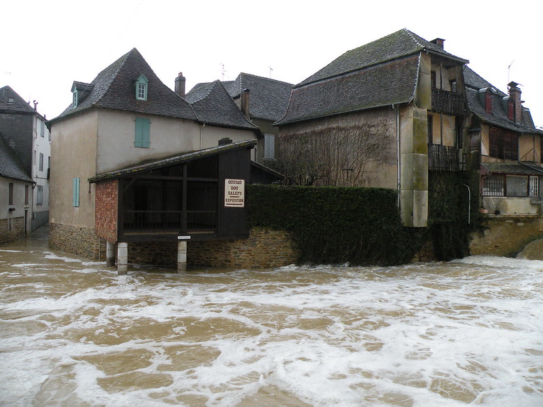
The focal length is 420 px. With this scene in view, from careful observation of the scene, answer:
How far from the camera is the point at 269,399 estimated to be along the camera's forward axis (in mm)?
5867

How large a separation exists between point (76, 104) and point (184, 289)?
11039 millimetres

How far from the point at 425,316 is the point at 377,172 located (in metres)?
9.19

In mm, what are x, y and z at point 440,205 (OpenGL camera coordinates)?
(7396, -104, -18391)

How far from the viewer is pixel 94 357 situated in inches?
281

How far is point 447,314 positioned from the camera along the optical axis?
10117 millimetres

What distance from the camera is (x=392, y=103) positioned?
16.9 meters

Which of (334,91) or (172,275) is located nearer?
(172,275)

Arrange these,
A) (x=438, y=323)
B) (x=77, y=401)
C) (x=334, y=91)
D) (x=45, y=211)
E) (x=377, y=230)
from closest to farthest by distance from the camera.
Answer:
(x=77, y=401), (x=438, y=323), (x=377, y=230), (x=334, y=91), (x=45, y=211)

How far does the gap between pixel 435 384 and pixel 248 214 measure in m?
9.74

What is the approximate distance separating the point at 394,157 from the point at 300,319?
33.3ft

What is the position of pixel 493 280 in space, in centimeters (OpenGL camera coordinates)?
(762, -264, -1443)

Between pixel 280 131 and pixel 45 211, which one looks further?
pixel 45 211

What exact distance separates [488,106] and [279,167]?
36.3 feet

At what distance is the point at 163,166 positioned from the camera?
1332 centimetres

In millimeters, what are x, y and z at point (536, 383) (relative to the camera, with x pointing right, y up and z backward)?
(4096, -2785, -6508)

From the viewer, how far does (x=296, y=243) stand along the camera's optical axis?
623 inches

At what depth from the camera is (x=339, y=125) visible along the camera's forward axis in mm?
19469

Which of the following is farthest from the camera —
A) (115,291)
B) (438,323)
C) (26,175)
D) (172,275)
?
(26,175)

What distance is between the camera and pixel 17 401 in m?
5.62

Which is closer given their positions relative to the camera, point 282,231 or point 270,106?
point 282,231

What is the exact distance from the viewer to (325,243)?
53.1ft

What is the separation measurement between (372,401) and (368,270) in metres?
10.3
